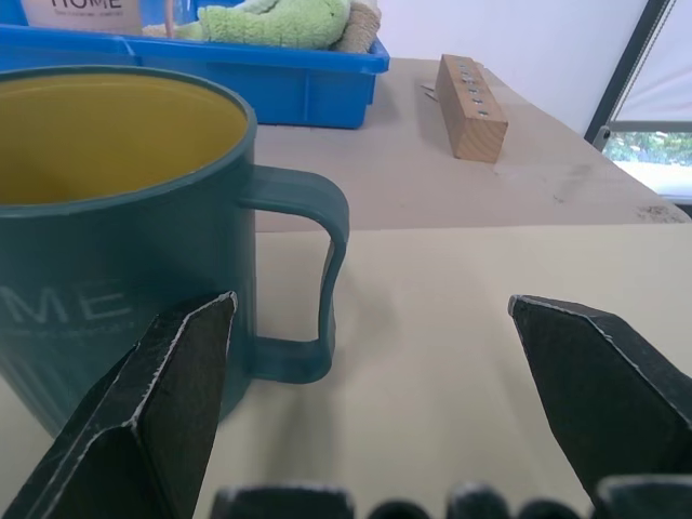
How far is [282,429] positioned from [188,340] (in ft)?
0.270

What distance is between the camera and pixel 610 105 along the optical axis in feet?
3.331

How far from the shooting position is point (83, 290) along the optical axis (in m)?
0.082

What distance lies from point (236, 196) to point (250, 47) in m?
0.245

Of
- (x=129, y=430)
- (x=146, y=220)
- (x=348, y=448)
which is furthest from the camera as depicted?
(x=348, y=448)

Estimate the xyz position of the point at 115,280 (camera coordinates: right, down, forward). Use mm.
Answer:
(-44, 4, 83)

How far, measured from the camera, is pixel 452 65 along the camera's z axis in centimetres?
44.4

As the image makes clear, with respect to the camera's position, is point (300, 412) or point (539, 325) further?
point (300, 412)

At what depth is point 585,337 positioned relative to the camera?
0.246 feet

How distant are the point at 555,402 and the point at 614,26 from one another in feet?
3.628

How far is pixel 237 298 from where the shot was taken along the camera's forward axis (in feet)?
0.376

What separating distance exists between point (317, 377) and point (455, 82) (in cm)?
35.0

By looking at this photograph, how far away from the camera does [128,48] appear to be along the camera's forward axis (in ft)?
0.956

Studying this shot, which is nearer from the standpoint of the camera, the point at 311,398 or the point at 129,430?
the point at 129,430

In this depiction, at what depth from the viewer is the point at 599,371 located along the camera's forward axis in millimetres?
72

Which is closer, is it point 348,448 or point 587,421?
point 587,421

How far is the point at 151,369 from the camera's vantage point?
6.3cm

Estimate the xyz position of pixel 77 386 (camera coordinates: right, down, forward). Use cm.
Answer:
(-6.3, 3.1, 10.1)

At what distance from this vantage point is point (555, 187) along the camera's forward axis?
32.6cm

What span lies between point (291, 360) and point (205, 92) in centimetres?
8.7

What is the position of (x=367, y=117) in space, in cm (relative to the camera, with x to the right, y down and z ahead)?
(2.4, -12.9, 39.0)

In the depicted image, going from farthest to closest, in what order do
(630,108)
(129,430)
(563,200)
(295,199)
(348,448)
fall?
(630,108)
(563,200)
(348,448)
(295,199)
(129,430)

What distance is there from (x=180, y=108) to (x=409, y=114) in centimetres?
31.8
